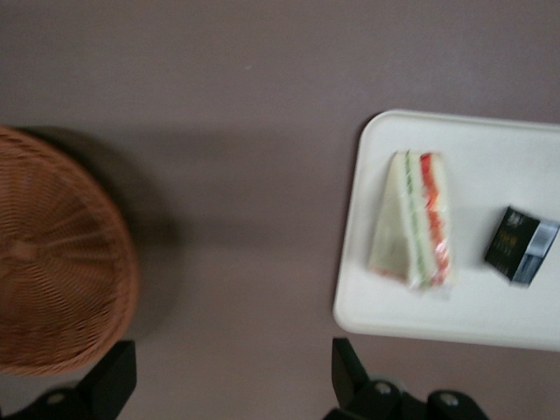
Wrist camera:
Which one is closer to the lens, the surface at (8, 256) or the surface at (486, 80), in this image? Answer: The surface at (486, 80).
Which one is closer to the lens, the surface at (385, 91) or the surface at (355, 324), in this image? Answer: The surface at (385, 91).
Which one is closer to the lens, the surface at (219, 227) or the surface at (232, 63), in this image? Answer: The surface at (232, 63).
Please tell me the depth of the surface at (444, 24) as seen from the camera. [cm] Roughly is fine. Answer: Around 33 cm.
